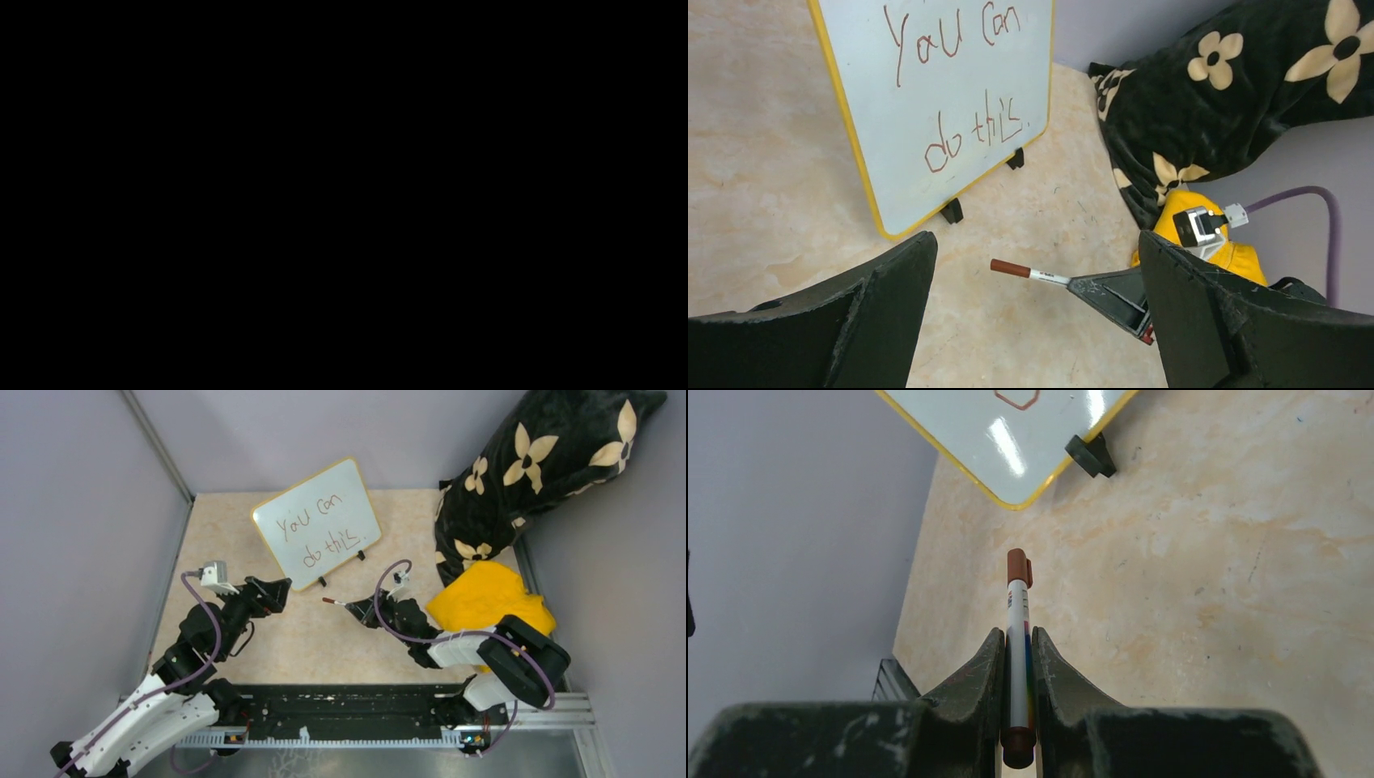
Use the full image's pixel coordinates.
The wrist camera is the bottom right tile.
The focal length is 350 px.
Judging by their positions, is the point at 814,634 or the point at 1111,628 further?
the point at 814,634

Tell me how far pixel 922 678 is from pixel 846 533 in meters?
0.321

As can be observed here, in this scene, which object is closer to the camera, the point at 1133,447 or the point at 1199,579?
the point at 1199,579

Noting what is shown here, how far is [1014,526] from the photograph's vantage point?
37.7 centimetres

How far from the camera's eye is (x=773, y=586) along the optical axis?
0.595 m

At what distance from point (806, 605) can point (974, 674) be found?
25.95 inches

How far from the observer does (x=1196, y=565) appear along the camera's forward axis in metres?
0.199

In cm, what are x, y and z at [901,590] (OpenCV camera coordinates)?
(-26.3, 0.8, 70.7)

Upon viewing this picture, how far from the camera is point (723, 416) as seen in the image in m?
0.533

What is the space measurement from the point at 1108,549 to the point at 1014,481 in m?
0.103

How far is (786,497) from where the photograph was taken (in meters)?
0.588

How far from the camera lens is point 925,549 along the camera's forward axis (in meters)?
0.616

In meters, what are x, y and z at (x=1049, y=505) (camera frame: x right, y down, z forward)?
(0.017, -0.077, 0.331)

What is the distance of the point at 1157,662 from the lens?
208mm

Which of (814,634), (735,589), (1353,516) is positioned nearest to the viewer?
(1353,516)

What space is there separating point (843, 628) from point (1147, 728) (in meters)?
0.733

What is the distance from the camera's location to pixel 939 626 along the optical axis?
1.649 feet
